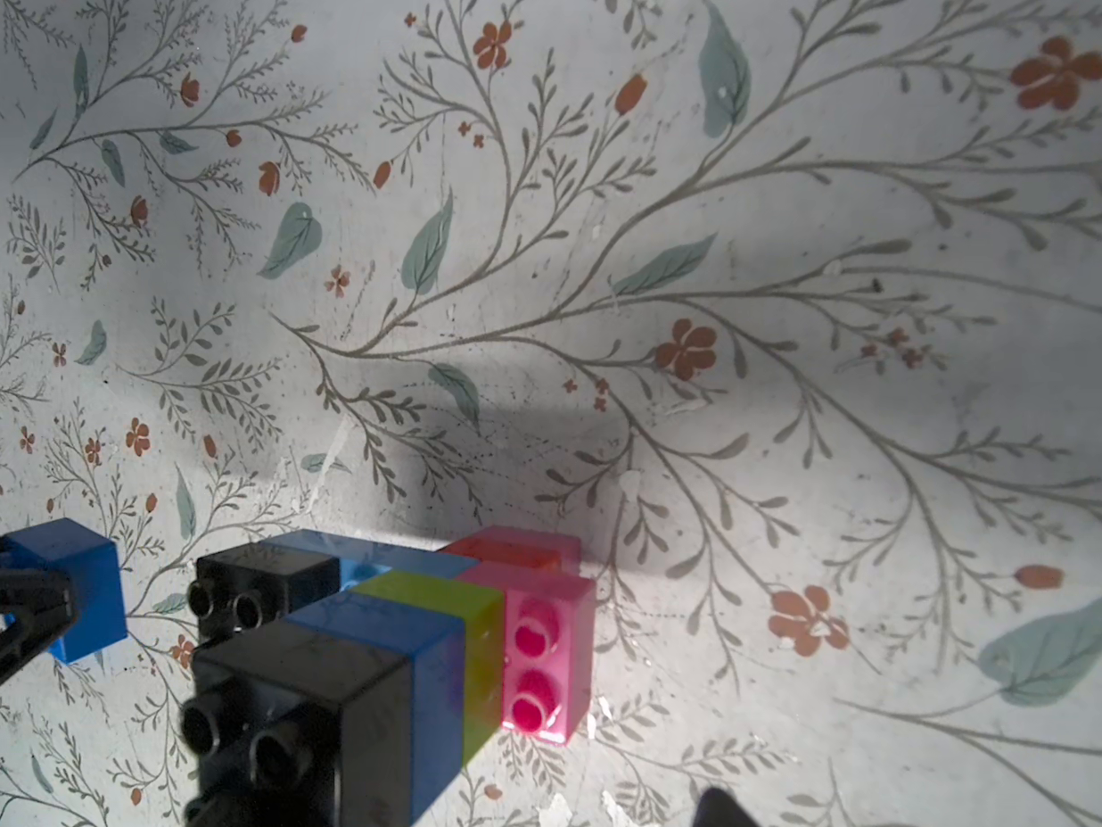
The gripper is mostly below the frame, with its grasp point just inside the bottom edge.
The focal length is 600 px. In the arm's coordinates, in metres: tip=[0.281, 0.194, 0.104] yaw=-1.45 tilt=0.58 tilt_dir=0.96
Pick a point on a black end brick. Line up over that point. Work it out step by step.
Black end brick: at (337, 732)
Spot straight below the gripper: (572, 703)
Error right in the picture ≈ -0.017 m
Error up in the picture ≈ 0.016 m, ignoring height (the point only appears below the landing spot because of the viewpoint)
Picture right, in the arm's axes = (cos(yaw), sin(yaw)) = (cos(-1.45), sin(-1.45)) = (0.121, -0.993)
Picture up, in the arm's axes = (-sin(yaw), cos(yaw)) = (0.993, 0.121)
Move = error right × picture right + error up × picture up = -0.017 × (0.121, -0.993) + 0.016 × (0.993, 0.121) = (0.014, 0.019) m
Goal = tip + move = (0.281, 0.194) + (0.014, 0.019) = (0.295, 0.213) m
Length of the move = √(0.014² + 0.019²) = 0.024 m
Already lined up (within 0.02 m)? 0.024 ≥ 0.02, so no
